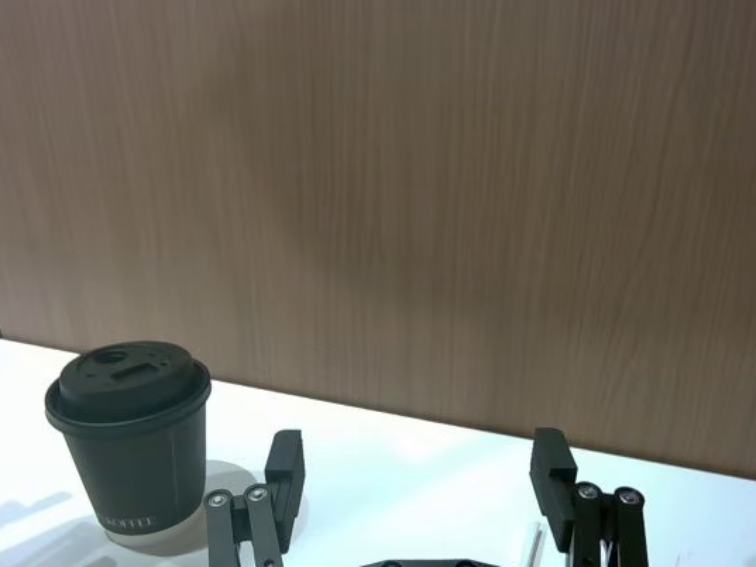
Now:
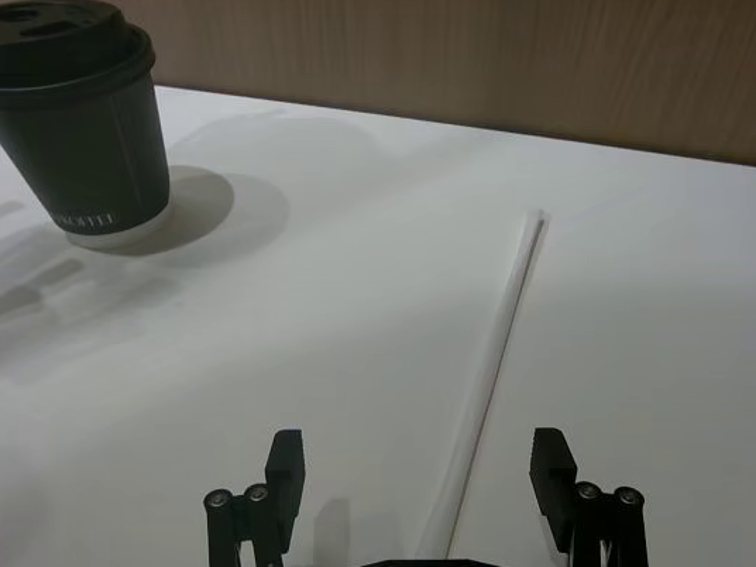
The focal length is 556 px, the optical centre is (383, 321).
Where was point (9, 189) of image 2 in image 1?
[63, 482]
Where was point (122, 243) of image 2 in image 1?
[154, 541]
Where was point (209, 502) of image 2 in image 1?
on the gripper
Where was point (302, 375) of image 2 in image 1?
out of view
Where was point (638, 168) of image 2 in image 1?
[626, 475]
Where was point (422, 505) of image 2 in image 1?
out of view
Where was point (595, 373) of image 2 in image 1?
out of view
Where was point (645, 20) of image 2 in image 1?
[613, 356]
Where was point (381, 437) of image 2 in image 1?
out of view
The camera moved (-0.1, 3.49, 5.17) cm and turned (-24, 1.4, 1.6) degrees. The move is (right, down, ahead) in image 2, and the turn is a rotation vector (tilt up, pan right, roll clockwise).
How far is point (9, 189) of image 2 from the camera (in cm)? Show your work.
Same point in image 1: (63, 482)
Lens distortion: small
Corrected for the turn = (63, 482) rotated by (24, -1.4, -1.6) degrees = (57, 254)
Disparity in y = 254 − 189 = 65 px
Pixels from centre = 254 − 321 = -67 px
Depth = (focal length × move down − pixels from centre × move ahead) ÷ disparity = (556 × 3.49 − (-67) × 5.17) ÷ 65 = (1940.44 − (-346.39)) ÷ 65 = 2286.83 ÷ 65 = 35.2 cm
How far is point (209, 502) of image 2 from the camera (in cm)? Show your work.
Same point in image 1: it moves with the camera, so can't triangulate
Depth ≈ 14.7 cm
